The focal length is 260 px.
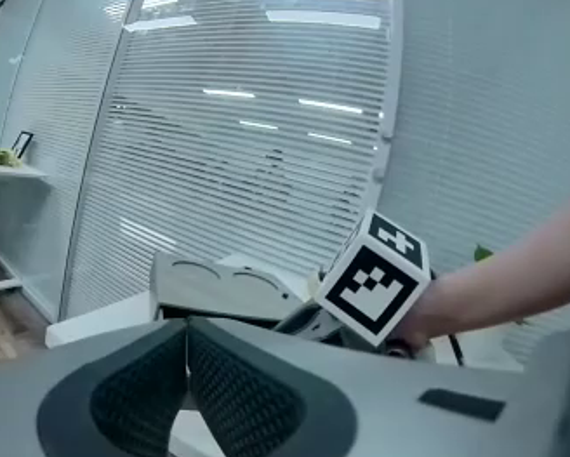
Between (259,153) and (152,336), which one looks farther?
(259,153)

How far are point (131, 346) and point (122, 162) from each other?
1.01 m

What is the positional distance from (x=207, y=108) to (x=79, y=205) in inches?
29.04

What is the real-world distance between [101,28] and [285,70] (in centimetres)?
98.6

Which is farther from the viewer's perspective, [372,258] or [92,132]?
[92,132]

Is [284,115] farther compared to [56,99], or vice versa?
[56,99]

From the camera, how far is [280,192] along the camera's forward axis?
0.77 m

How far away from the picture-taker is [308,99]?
74.1 centimetres

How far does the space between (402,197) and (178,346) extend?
0.73 metres

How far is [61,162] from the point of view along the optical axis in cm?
91.8

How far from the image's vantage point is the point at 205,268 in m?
0.43

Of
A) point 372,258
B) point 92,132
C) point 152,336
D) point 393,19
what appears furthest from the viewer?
point 92,132

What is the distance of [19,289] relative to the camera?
1021 mm

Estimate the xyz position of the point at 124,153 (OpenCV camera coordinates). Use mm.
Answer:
(-612, -292, 858)

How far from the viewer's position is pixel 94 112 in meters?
0.87

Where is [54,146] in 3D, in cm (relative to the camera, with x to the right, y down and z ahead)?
(-112.4, -40.4, 92.4)

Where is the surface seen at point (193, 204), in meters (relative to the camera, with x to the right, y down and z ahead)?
(-0.293, -0.078, 0.820)

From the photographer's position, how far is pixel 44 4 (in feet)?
2.97

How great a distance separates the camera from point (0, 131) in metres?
1.03

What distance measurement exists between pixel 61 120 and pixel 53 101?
0.602 ft

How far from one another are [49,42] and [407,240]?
1.97 meters

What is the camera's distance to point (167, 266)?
36.9 centimetres

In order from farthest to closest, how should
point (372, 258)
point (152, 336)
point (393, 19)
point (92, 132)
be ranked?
point (92, 132) > point (393, 19) > point (372, 258) > point (152, 336)
